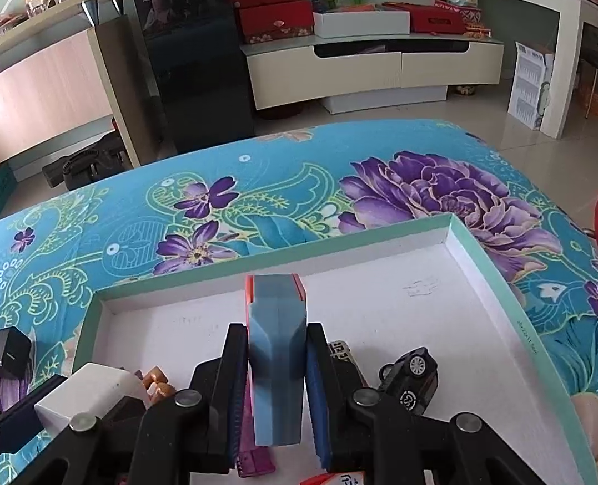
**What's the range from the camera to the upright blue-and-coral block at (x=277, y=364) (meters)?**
0.106 meters.

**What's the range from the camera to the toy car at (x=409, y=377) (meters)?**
0.158 meters.

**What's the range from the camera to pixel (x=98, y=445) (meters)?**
0.057 meters.

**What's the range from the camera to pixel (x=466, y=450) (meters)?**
0.059 meters.

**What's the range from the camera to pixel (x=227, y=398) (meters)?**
0.079 meters.

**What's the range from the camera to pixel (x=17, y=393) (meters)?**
0.191 meters.

